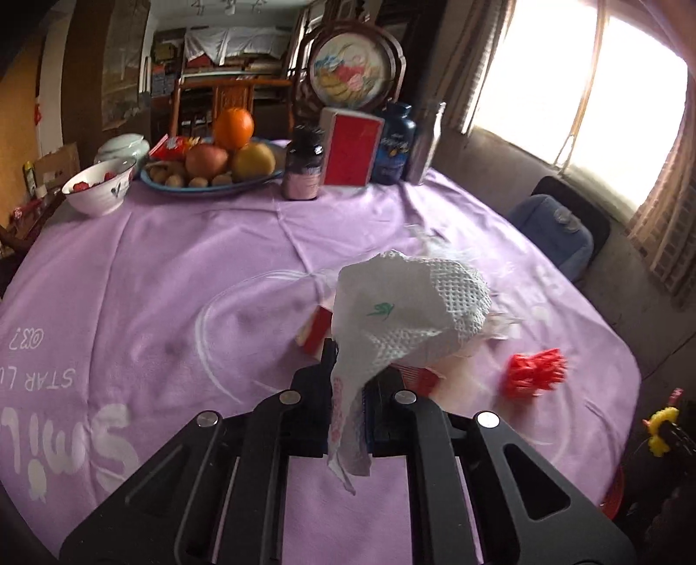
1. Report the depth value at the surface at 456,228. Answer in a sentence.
In camera coordinates, the surface at 456,228 has a depth of 45.8 centimetres.
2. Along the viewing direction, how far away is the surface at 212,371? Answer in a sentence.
From where the picture was taken, the surface at 212,371 is about 17.7 centimetres away.
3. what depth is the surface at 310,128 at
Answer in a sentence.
The surface at 310,128 appears at a camera distance of 36.2 centimetres.
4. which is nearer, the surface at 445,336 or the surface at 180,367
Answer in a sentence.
Between the surface at 180,367 and the surface at 445,336, the nearer to the camera turns out to be the surface at 445,336.
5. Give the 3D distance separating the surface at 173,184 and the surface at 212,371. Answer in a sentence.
The direct distance between the surface at 173,184 and the surface at 212,371 works out to 33.8 centimetres.
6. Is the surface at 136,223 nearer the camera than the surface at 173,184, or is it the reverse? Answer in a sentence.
Out of the surface at 136,223 and the surface at 173,184, closest to the camera is the surface at 136,223.
